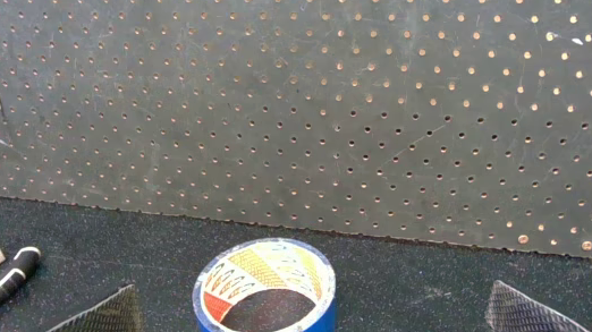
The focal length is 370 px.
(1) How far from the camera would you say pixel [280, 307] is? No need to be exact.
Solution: ~283 millimeters.
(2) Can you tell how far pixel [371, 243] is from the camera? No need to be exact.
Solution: ~338 millimeters.
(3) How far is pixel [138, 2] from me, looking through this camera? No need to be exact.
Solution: ~323 millimeters.
